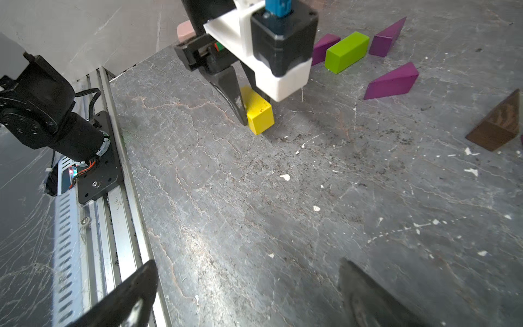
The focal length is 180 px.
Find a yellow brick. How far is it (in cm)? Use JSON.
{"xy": [258, 108], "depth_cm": 22.1}
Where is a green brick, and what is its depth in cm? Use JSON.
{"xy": [347, 51], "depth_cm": 28.6}
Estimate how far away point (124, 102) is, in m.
0.405
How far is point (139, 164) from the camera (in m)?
0.308
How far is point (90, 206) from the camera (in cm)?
28.3
